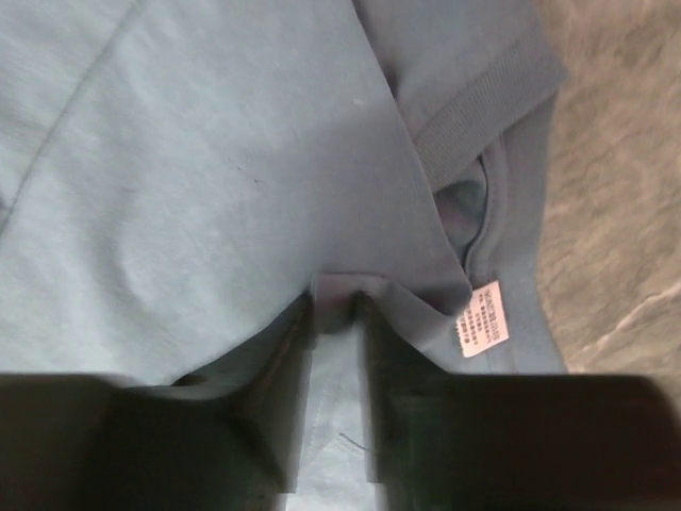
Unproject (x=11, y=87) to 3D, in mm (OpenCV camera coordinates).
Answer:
(-101, -49, 124)

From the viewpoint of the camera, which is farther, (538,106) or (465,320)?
(465,320)

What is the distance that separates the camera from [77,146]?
0.425 ft

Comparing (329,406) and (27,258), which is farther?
(329,406)

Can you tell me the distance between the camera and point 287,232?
0.135 meters

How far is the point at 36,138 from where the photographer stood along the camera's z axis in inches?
5.10

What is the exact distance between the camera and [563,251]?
0.530 feet

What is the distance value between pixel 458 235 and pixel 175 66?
0.103m

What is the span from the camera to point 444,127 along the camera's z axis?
4.96 inches

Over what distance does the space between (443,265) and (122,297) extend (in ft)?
0.373

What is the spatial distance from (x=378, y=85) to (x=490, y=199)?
5.5 centimetres

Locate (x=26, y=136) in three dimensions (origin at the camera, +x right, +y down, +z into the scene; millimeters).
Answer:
(-101, -36, 129)

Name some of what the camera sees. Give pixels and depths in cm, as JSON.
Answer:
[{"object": "blue shirt", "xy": [213, 160], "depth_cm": 12.7}, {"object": "white label", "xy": [482, 319], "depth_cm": 15.9}, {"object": "collar", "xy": [479, 95], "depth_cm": 12.3}]

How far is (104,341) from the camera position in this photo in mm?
158

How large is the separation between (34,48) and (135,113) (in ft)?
0.107

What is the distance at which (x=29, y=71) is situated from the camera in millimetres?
122

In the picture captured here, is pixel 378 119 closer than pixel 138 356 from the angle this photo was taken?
Yes

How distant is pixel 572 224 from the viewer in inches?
6.19
